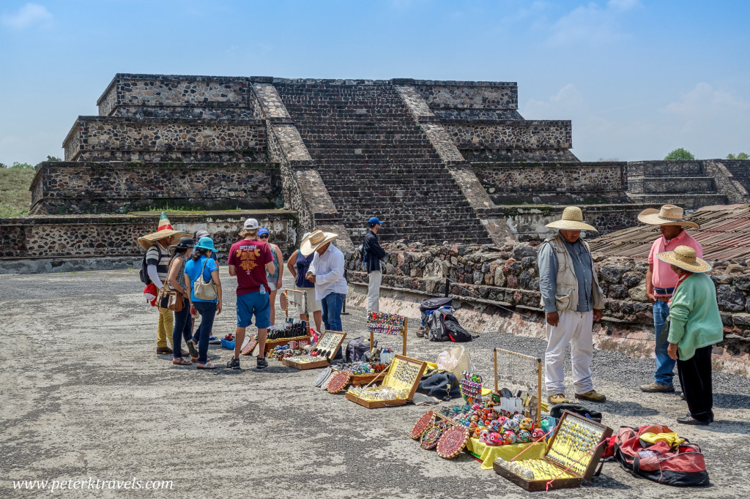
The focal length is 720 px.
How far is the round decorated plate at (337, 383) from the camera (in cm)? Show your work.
Endpoints: (346, 370), (330, 393)
Physical size ≈ 26.1 cm
Size in the image = √((346 − 330)² + (393 − 370)²) = 28 px
Distance from the camera = focal length × physical size ÷ size in the image = 720 × 26.1 ÷ 28 = 671.1 cm
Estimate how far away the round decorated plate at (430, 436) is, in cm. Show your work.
Endpoints: (436, 424), (425, 449)
Physical size ≈ 19.0 cm
Size in the image = √((436 − 425)² + (449 − 424)²) = 27 px
Distance from the camera = focal length × physical size ÷ size in the image = 720 × 19.0 ÷ 27 = 506.7 cm
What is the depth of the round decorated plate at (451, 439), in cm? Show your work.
Endpoints: (460, 425), (445, 458)
Physical size ≈ 24.8 cm
Size in the image = √((460 − 445)² + (458 − 425)²) = 36 px
Distance from the camera = focal length × physical size ÷ size in the image = 720 × 24.8 ÷ 36 = 496.0 cm
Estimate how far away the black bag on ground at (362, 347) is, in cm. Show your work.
Endpoints: (345, 347), (376, 347)
Physical size ≈ 33.9 cm
Size in the image = 376 − 345 = 31 px
Distance from the camera = focal length × physical size ÷ size in the image = 720 × 33.9 ÷ 31 = 787.4 cm
